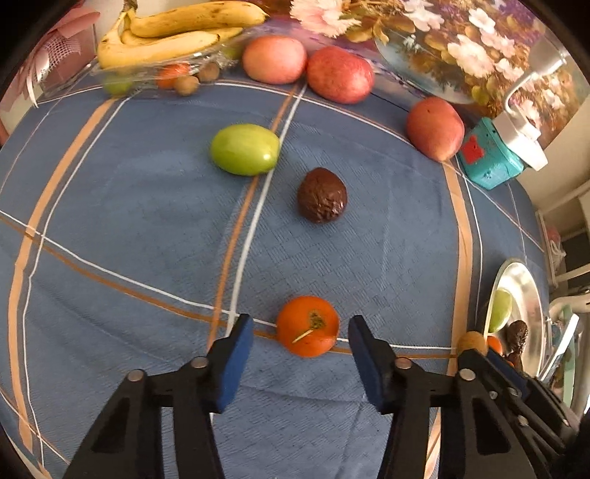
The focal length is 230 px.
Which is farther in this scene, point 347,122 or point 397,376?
point 347,122

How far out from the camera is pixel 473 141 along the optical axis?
21.4 cm

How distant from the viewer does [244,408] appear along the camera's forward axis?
116 millimetres

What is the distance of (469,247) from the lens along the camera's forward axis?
0.615 feet

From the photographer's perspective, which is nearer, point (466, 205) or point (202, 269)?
point (202, 269)

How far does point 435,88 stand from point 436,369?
0.337 meters

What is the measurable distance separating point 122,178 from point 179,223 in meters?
0.073

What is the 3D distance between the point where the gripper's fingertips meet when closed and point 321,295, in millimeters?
24

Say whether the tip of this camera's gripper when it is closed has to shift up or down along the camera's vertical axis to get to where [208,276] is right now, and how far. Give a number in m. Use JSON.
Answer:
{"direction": "up", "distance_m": 0.023}

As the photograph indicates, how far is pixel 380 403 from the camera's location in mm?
62

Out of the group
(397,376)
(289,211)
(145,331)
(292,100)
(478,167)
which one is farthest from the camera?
(478,167)

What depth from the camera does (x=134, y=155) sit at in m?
0.140

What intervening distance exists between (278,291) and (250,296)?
0.059ft

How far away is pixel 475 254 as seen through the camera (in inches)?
7.39

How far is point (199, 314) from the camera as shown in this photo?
12.5cm

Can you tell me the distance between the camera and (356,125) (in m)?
0.199

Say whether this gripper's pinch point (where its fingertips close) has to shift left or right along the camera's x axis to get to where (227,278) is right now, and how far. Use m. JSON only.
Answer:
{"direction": "left", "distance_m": 0.044}

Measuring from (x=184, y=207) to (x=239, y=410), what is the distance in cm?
13.9

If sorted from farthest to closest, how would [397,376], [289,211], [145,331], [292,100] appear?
[292,100] > [289,211] > [145,331] > [397,376]

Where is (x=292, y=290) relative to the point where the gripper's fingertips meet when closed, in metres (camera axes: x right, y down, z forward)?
(-0.004, -0.014, 0.013)

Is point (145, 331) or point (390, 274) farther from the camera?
point (390, 274)

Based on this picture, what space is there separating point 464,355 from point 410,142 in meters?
0.229

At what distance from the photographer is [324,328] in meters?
0.114

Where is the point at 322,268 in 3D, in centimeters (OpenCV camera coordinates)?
(1.6, 0.6, 15.2)

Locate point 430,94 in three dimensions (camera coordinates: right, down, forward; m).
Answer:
(0.182, -0.226, 0.209)

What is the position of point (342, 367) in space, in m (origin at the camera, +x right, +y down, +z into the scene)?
(0.029, 0.072, 0.136)

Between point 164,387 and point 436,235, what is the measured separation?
0.733ft
